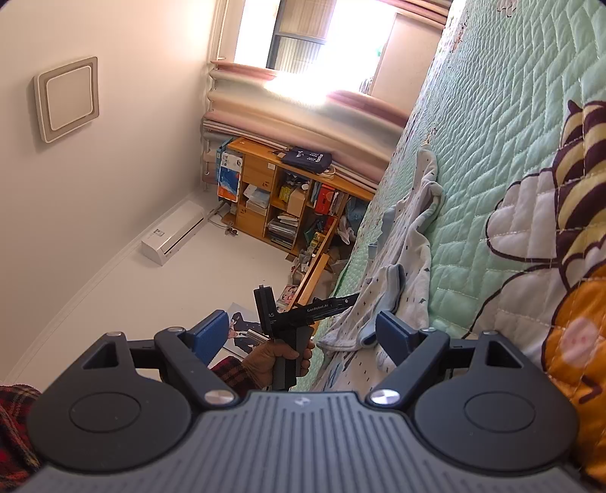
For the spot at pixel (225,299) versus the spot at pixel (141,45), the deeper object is the spot at pixel (225,299).
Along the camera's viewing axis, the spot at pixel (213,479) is 32 mm out.
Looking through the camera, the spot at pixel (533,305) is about 68 mm away.
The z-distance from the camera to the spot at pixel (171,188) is 2844 mm.
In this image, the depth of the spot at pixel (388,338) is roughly 115 mm.
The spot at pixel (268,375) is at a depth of 447 mm.
